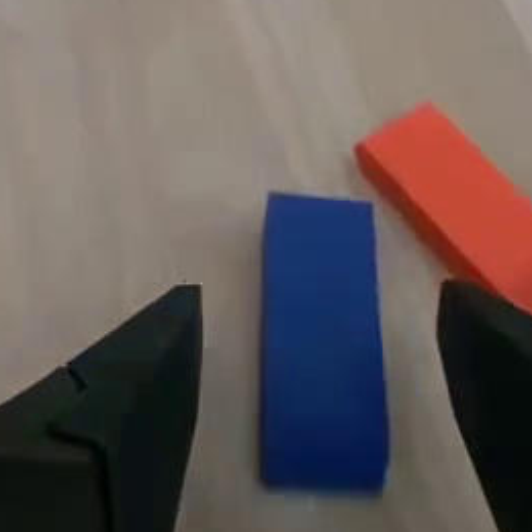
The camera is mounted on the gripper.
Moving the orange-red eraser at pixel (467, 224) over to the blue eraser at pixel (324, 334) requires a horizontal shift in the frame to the left.
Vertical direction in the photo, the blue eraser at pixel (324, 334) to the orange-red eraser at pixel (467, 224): up.
